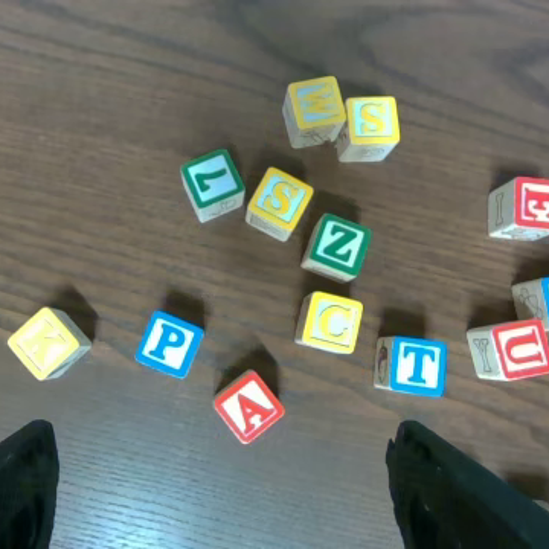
- the green cube at pixel 334,253 distance along gripper axis: 19.1 centimeters
- viewer distance to the yellow block at pixel 314,99: 29.9 centimeters
- pre-approach end effector alignment for the yellow block at pixel 314,99: right by 5.8 centimeters and up by 3.6 centimeters
- remaining end effector advance to the yellow cube at pixel 281,199: 21.0 centimeters
- L/R of the green cube at pixel 334,253 w.r.t. gripper: right
- the yellow cube at pixel 281,199 lateral displacement from the jaws: right by 3.7 centimeters
